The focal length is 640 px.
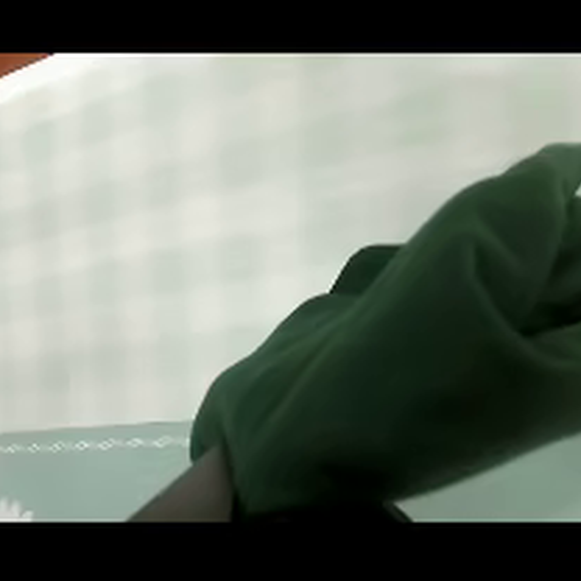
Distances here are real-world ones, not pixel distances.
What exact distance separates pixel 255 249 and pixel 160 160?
0.433ft

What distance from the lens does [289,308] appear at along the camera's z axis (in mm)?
540

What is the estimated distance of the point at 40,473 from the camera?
2.171ft

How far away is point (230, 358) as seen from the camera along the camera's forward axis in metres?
0.563

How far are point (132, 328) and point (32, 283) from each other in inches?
5.59

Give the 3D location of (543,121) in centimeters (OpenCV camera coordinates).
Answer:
(17.1, -11.4, 45.4)

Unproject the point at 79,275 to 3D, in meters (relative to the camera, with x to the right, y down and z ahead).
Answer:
(-0.213, -0.016, 0.638)

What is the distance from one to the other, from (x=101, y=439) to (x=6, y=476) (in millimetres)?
148

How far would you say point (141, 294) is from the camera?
0.605 m

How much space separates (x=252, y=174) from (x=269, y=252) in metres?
0.069

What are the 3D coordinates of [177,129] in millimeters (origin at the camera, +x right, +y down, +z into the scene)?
(-103, -146, 587)

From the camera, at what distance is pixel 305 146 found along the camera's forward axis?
53.1cm

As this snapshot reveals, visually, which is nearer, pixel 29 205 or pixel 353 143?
pixel 353 143

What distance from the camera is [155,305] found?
598 millimetres

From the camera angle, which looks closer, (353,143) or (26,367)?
(353,143)

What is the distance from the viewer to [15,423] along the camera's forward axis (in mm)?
680

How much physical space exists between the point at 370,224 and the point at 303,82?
0.131 meters

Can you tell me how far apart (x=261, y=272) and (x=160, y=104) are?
0.617 ft

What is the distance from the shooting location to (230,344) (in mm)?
563

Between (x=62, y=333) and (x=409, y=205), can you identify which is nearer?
(x=409, y=205)

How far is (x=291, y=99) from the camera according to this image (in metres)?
0.536
